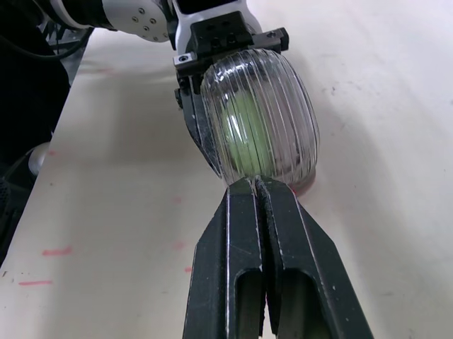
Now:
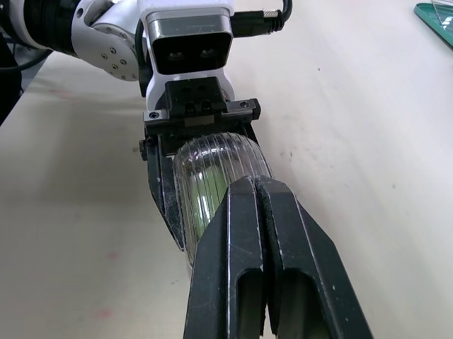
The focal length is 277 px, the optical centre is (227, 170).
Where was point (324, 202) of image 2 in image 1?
[374, 129]
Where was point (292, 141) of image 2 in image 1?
[333, 76]
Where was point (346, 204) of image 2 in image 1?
[398, 128]
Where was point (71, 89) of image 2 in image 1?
[115, 65]
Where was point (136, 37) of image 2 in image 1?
out of view
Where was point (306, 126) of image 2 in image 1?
[346, 59]
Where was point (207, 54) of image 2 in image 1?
out of view
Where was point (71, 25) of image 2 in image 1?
out of view
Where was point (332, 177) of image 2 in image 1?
[380, 105]
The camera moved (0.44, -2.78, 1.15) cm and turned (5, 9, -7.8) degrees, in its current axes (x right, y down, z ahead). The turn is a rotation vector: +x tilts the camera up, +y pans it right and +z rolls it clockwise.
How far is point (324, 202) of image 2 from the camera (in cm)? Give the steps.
Match in image 1: (374, 129)
Lens distortion: small
Without the rotation = (374, 129) rotated by (-5, -9, 7.8) degrees = (324, 171)
Shift in y = 171 − 202 = -31 px
Pixels from centre = 171 − 170 = 1 px
Depth = (focal length × move down − pixels from centre × move ahead) ÷ shift = (277 × (-2.78) − 1 × 1.15) ÷ (-31) = (-770.06 − 1.15) ÷ (-31) = -771.21 ÷ (-31) = 24.9 cm
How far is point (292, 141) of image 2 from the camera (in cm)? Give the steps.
Match in image 1: (333, 76)
Lens distortion: small
Without the rotation = (333, 76) rotated by (-5, -9, 7.8) degrees = (293, 117)
Shift in y = 117 − 141 = -24 px
Pixels from centre = 117 − 170 = -53 px
Depth = (focal length × move down − pixels from centre × move ahead) ÷ shift = (277 × (-2.78) − (-53) × 1.15) ÷ (-24) = (-770.06 − (-60.95)) ÷ (-24) = -709.11 ÷ (-24) = 29.5 cm
